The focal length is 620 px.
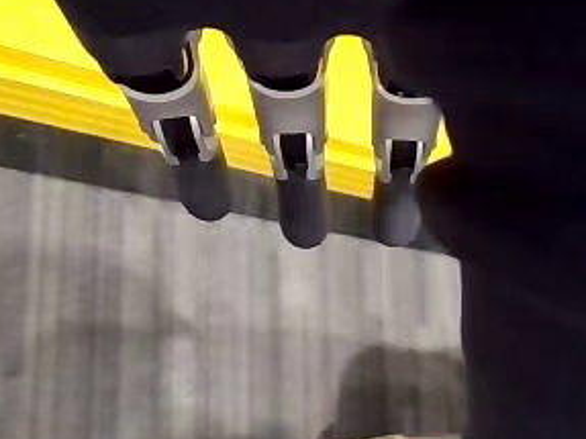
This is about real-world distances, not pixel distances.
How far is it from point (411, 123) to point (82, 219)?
534 mm

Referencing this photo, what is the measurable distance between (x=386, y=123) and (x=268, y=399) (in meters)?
0.514

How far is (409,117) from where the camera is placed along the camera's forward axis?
5.69 inches

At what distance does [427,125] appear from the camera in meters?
0.145

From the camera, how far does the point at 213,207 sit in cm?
19.5

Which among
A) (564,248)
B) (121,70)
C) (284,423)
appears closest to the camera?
(564,248)

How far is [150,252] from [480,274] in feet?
1.994

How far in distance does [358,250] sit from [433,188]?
2.159 feet

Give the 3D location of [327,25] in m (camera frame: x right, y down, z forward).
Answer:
(0.004, -0.022, 0.079)

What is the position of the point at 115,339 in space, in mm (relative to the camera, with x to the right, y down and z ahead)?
(-160, 112, 602)

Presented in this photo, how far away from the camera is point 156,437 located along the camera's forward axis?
579 mm

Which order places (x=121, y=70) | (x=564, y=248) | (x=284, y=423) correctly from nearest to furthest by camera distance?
(x=564, y=248) < (x=121, y=70) < (x=284, y=423)

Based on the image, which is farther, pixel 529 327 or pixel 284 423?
pixel 284 423

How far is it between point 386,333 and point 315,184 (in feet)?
1.748

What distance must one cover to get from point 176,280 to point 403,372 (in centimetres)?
25.8

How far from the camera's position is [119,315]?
0.611 m

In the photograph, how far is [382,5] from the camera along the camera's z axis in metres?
0.063

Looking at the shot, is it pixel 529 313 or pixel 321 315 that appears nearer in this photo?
pixel 529 313

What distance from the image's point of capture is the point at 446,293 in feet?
2.412

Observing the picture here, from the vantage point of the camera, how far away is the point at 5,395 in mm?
561

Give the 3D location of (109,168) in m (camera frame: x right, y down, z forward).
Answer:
(-0.171, -0.044, 0.660)

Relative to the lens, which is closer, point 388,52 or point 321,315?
point 388,52

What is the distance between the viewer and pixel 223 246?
2.186 ft
